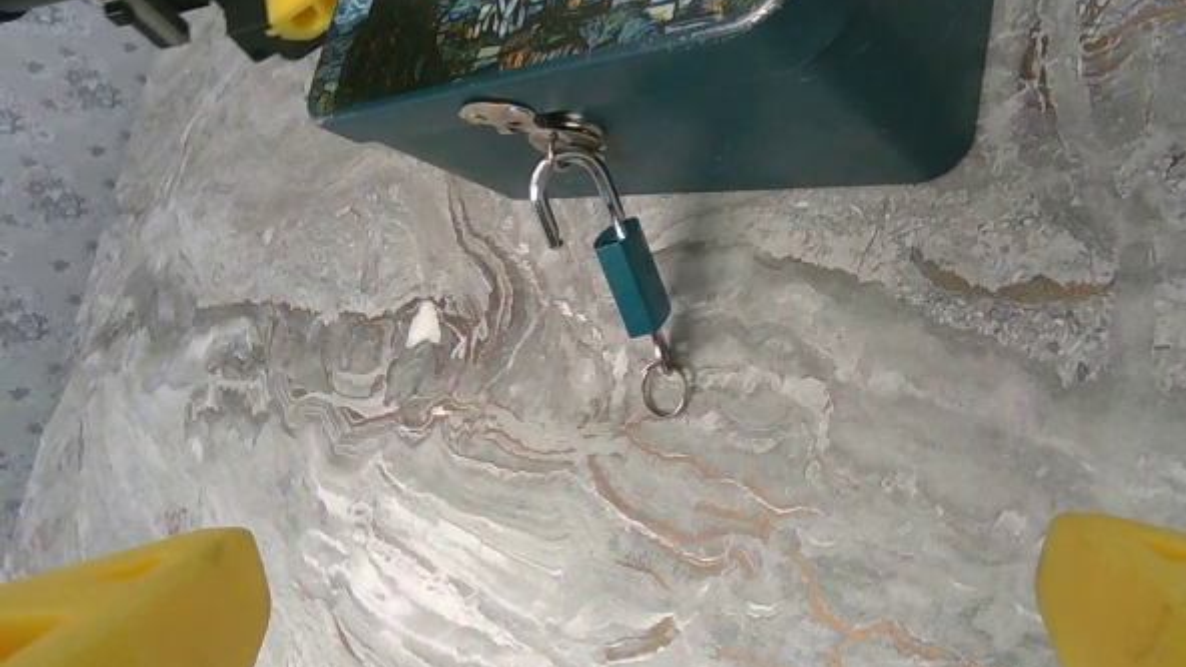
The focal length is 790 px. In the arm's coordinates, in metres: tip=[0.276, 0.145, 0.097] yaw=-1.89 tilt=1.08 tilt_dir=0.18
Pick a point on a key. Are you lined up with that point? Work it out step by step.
Key: at (666, 385)
Where the gripper would land, going straight down: (940, 581)
Gap right in the image ≈ -0.065 m
Gap up in the image ≈ 0.052 m
Image right, in the arm's axes = (cos(yaw), sin(yaw)) = (cos(-1.89), sin(-1.89)) = (-0.314, -0.949)
Image up, in the arm's axes = (-sin(yaw), cos(yaw)) = (0.949, -0.314)
Move = gap right × image right + gap up × image up = -0.065 × (-0.314, -0.949) + 0.052 × (0.949, -0.314) = (0.070, 0.045) m
Goal = tip + move = (0.276, 0.145) + (0.070, 0.045) = (0.346, 0.190) m
Distance to move = √(0.070² + 0.045²) = 0.083 m
Lined up (within 0.02 m)? 0.083 ≥ 0.02, so no
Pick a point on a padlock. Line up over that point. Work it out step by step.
Padlock: at (634, 279)
Where the gripper would land, going straight down: (940, 581)
Gap right in the image ≈ -0.049 m
Gap up in the image ≈ 0.068 m
Image right, in the arm's axes = (cos(yaw), sin(yaw)) = (cos(-1.89), sin(-1.89)) = (-0.314, -0.949)
Image up, in the arm's axes = (-sin(yaw), cos(yaw)) = (0.949, -0.314)
Move = gap right × image right + gap up × image up = -0.049 × (-0.314, -0.949) + 0.068 × (0.949, -0.314) = (0.080, 0.025) m
Goal = tip + move = (0.276, 0.145) + (0.080, 0.025) = (0.356, 0.170) m
Distance to move = √(0.080² + 0.025²) = 0.084 m
Already lined up (within 0.02 m)? 0.084 ≥ 0.02, so no
